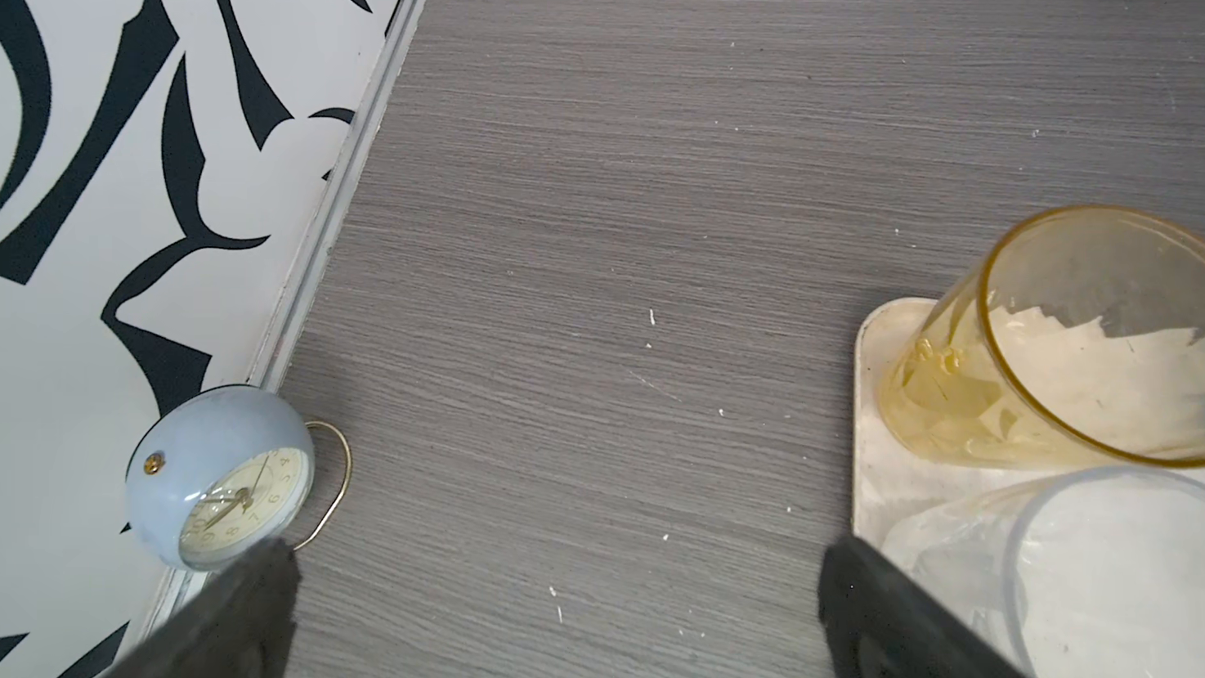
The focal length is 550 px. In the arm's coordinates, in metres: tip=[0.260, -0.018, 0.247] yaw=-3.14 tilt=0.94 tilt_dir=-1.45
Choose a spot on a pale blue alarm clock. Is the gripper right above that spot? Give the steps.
Pale blue alarm clock: at (220, 473)
Spot straight below the gripper: (610, 562)
Offset right in the picture ≈ -0.185 m
Offset up in the picture ≈ 0.037 m
Picture right, in the arm's axes = (cos(yaw), sin(yaw)) = (cos(-3.14), sin(-3.14)) = (-1.000, -0.002)
Picture up, in the arm's axes = (-sin(yaw), cos(yaw)) = (0.002, -1.000)
Move = offset right × picture right + offset up × picture up = -0.185 × (-1.000, -0.002) + 0.037 × (0.002, -1.000) = (0.185, -0.037) m
New position = tip + move = (0.260, -0.018) + (0.185, -0.037) = (0.445, -0.055) m
Distance to move = √(0.185² + (-0.037)²) = 0.189 m
Lined up (within 0.02 m)? 0.189 ≥ 0.02, so no
